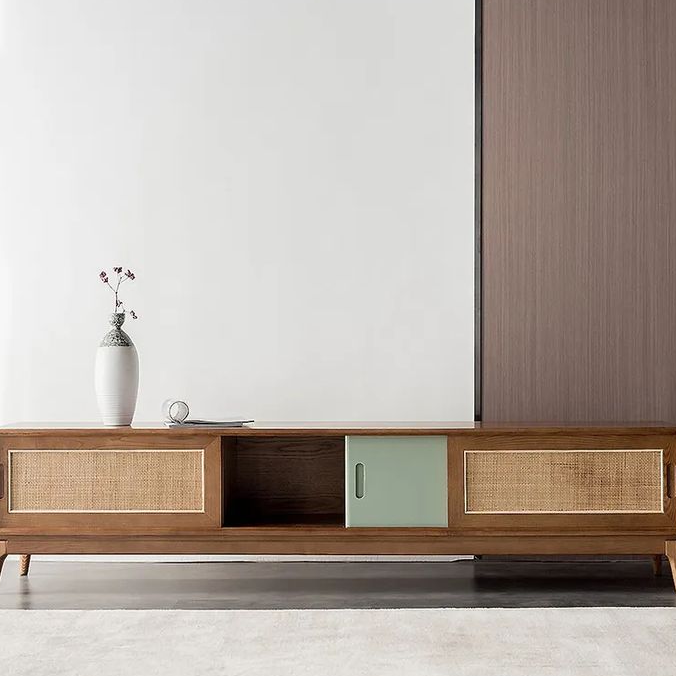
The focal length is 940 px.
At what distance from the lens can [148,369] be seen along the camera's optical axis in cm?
349

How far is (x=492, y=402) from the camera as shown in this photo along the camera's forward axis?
3466 mm

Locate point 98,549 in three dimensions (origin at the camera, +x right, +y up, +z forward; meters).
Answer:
(-0.74, -0.66, 2.93)

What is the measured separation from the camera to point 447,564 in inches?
134

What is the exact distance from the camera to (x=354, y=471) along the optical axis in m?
2.94

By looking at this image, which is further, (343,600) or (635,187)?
(635,187)

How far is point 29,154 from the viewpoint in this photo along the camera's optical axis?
138 inches

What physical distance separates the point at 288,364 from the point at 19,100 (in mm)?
1400

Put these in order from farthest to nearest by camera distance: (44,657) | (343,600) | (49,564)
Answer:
(49,564), (343,600), (44,657)

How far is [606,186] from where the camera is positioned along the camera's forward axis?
3479 millimetres

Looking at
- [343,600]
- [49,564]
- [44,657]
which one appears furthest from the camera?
[49,564]

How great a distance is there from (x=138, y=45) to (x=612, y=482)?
2285 mm

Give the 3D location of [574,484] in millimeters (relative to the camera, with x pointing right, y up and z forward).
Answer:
(728, -451, 2909)

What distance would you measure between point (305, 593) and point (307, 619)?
0.37 meters

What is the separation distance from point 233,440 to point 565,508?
109cm

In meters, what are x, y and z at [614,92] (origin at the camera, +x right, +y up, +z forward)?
(1.02, 0.90, 3.48)

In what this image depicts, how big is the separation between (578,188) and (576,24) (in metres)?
0.61

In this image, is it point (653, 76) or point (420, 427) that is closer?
point (420, 427)

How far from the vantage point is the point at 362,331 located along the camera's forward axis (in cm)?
349

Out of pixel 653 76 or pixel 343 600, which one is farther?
pixel 653 76

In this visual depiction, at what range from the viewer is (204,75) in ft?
11.5

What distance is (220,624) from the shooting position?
256 centimetres

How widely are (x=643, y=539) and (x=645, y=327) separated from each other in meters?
0.87
